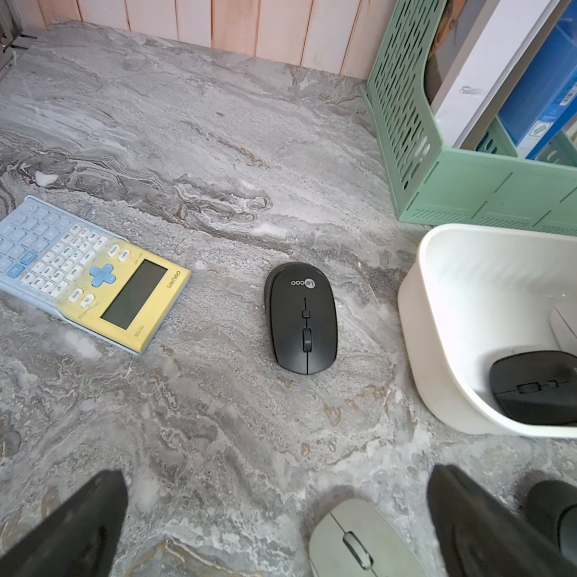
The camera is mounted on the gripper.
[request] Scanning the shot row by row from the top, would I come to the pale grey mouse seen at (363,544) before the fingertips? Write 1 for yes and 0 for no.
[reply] 0
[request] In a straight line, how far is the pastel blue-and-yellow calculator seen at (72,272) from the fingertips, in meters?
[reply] 0.238
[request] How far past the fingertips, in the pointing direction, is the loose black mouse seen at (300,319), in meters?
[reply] 0.159
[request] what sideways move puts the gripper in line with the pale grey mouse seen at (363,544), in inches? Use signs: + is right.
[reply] +2.0
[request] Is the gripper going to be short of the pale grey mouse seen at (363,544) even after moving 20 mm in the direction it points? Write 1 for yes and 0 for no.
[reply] 1
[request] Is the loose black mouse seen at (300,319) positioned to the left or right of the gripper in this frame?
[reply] right
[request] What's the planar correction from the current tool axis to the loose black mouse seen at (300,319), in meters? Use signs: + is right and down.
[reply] (+0.018, +0.044)
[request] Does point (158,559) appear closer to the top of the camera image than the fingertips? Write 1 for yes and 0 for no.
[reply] 0
